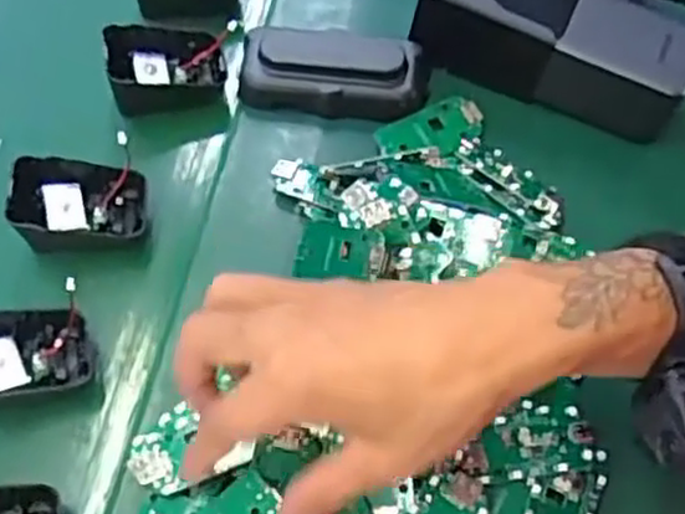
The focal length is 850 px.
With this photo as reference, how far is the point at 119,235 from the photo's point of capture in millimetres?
451

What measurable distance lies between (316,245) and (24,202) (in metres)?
0.150

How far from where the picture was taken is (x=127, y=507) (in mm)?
385

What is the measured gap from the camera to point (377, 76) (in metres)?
0.485

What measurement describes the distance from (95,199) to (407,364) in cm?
23.3

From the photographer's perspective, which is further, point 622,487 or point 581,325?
point 622,487

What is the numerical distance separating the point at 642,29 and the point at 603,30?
0.024m

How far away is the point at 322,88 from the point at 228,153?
0.251 ft

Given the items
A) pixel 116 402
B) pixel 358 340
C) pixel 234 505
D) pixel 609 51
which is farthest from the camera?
pixel 609 51

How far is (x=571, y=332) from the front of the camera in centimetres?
31.7

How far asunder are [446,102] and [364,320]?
220mm

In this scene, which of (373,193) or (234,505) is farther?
(373,193)

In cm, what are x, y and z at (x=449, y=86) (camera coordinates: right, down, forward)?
(6.5, -10.5, 52.4)

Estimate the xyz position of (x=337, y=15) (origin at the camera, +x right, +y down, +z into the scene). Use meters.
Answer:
(-0.003, -0.152, 0.537)

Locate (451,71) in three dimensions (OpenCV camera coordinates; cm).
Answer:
(6.6, -11.3, 52.0)

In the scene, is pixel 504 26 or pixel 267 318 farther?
pixel 504 26

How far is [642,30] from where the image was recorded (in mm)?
478

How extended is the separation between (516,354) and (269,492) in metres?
0.131

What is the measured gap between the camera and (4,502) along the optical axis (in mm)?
377

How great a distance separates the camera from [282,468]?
1.237 ft

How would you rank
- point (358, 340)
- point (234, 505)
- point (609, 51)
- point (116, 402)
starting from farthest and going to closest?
point (609, 51) > point (116, 402) > point (234, 505) > point (358, 340)

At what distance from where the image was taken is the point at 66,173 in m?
0.456

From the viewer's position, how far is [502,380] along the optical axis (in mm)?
310
